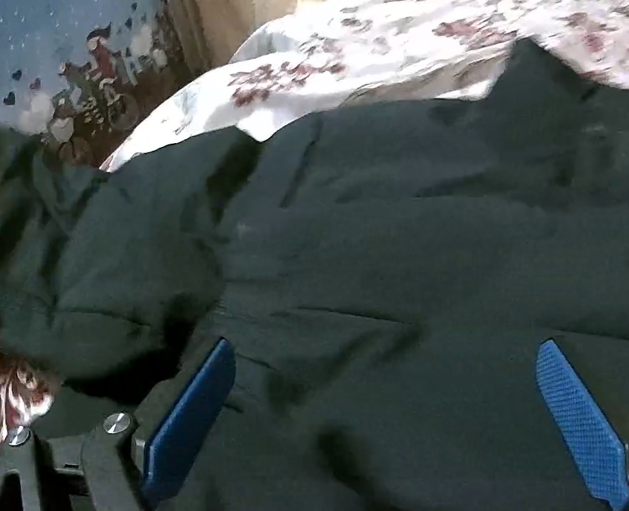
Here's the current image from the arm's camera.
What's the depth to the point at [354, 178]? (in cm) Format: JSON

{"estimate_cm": 24.6}

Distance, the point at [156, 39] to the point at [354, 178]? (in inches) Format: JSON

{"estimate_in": 38.5}

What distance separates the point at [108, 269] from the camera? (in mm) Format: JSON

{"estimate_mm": 233}

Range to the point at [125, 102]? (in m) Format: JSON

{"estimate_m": 0.857}

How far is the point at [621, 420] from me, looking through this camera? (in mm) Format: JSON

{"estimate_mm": 62}

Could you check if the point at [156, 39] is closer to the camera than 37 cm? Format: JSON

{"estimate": false}

